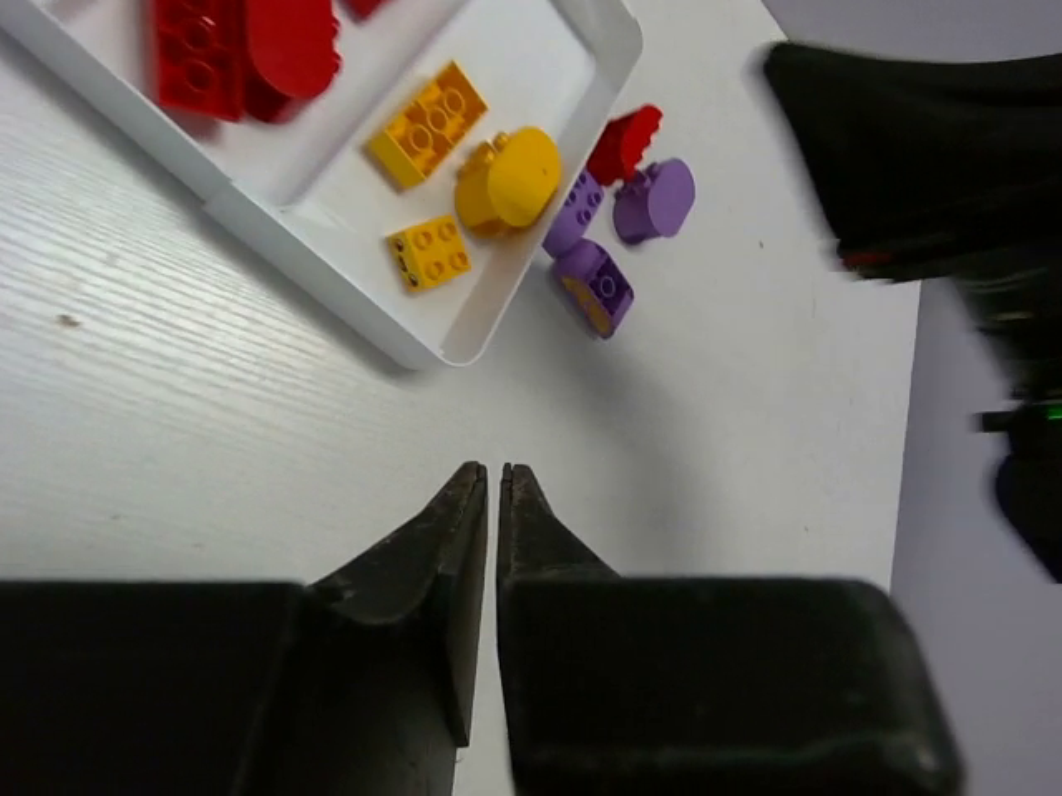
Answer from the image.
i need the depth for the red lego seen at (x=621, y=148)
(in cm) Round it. 42 centimeters.
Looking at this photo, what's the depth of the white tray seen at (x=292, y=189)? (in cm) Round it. 30 centimeters.
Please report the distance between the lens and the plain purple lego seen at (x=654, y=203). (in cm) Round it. 44 centimeters.
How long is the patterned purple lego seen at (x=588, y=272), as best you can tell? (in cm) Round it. 6 centimeters.
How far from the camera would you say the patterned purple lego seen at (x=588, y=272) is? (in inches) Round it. 16 inches.
